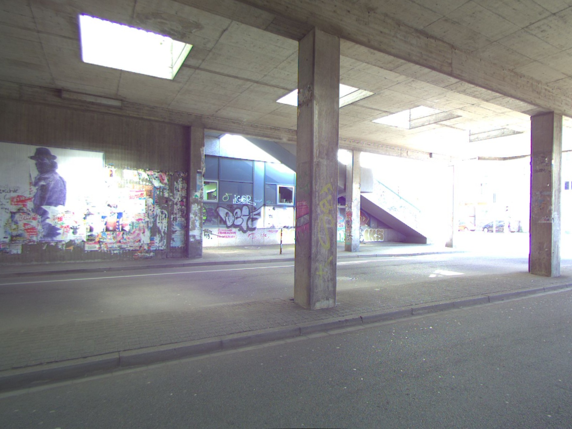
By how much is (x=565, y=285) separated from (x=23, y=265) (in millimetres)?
13727

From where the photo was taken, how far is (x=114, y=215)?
457 inches

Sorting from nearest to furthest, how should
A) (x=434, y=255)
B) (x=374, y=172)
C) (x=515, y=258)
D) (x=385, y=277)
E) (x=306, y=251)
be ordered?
(x=306, y=251) < (x=385, y=277) < (x=515, y=258) < (x=434, y=255) < (x=374, y=172)

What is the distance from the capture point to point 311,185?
522 centimetres

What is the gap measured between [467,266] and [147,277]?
29.5 ft

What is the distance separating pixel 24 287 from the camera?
7.50 m

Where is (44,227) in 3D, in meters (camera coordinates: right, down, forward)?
(-7.02, 0.37, 10.80)

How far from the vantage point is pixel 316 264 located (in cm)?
527

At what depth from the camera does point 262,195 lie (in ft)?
58.2

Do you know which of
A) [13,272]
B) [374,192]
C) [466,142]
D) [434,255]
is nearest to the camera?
[13,272]

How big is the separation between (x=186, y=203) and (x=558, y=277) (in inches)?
439

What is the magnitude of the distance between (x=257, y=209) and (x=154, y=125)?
6759 millimetres

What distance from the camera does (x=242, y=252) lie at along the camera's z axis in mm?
13684

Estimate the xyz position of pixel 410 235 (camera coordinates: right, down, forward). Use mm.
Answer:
(7794, 1243, 21450)

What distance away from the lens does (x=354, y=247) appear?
52.2 feet

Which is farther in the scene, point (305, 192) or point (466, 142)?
point (466, 142)

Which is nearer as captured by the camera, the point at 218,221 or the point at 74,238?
the point at 74,238

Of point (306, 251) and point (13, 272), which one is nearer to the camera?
point (306, 251)

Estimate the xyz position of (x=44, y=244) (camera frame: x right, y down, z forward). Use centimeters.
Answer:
(-704, 85, 1081)

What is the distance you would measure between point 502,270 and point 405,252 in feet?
23.0

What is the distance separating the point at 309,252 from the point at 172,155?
869 cm

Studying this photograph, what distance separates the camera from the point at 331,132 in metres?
5.37

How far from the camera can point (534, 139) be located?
28.8 feet
